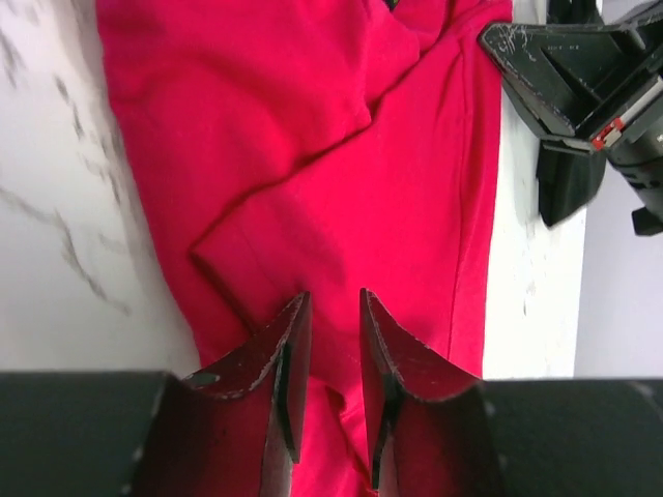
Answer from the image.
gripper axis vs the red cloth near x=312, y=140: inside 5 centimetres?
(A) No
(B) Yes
(B)
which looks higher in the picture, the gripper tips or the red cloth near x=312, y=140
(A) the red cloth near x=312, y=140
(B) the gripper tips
(A)
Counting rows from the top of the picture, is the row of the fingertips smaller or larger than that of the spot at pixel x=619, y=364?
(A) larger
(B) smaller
(B)
